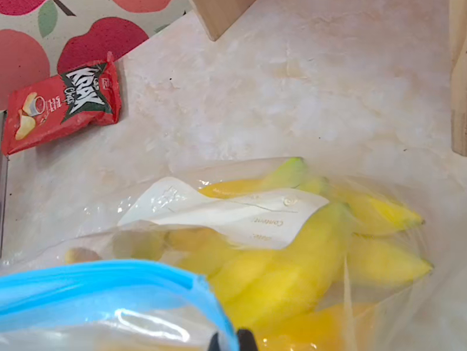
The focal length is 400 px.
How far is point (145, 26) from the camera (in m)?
0.775
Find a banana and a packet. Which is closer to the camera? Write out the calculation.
Banana: pixel (395, 272), depth ≈ 27.5 cm
Packet: pixel (77, 99), depth ≈ 62.3 cm
Depths: 27.5 < 62.3
Answer: banana
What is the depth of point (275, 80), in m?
0.518
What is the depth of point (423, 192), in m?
0.355
